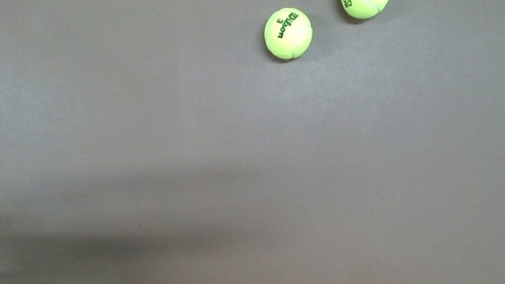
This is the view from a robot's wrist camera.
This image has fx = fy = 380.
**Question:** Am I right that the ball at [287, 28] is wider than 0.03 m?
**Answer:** Yes.

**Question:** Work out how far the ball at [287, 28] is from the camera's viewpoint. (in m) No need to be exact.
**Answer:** It's roughly 0.52 m from the lens.

